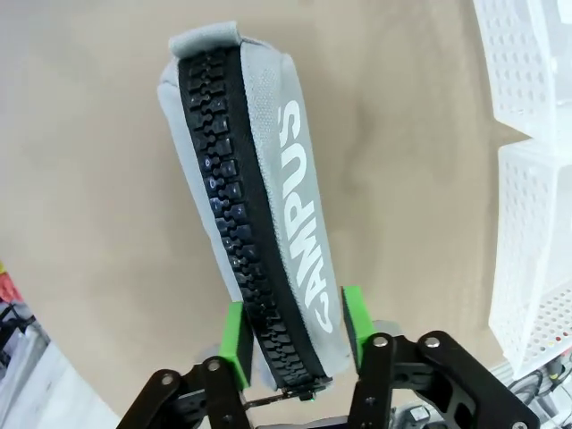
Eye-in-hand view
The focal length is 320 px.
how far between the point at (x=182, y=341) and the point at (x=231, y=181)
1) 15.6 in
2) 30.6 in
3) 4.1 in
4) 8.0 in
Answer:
4)
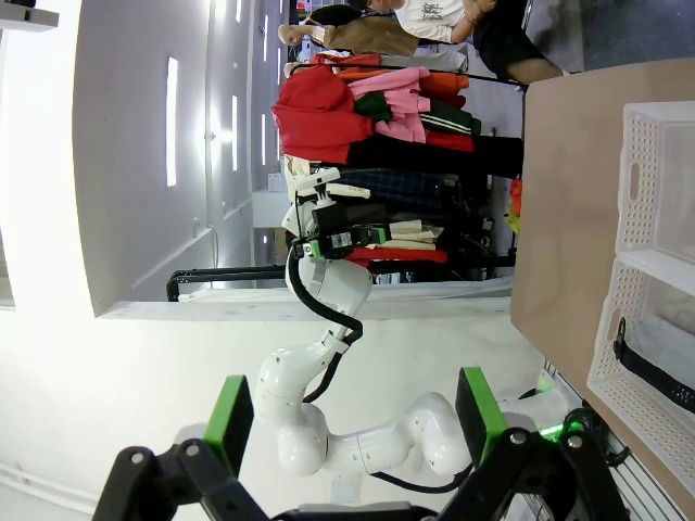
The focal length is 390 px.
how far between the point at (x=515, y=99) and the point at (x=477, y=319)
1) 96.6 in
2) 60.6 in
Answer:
2)
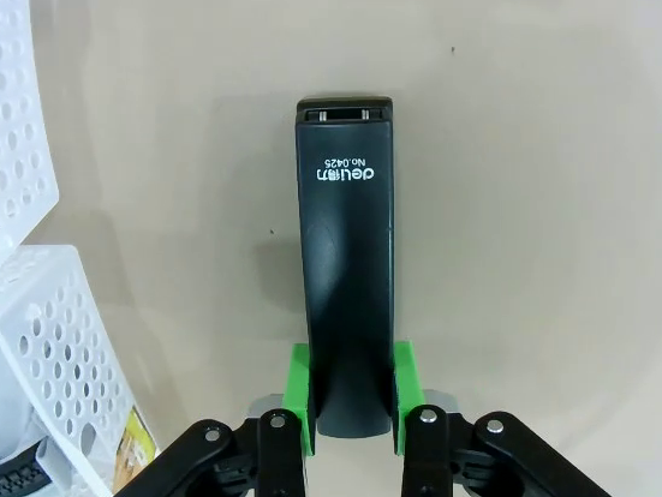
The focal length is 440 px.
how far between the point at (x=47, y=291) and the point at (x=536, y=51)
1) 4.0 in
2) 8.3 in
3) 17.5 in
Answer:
2)
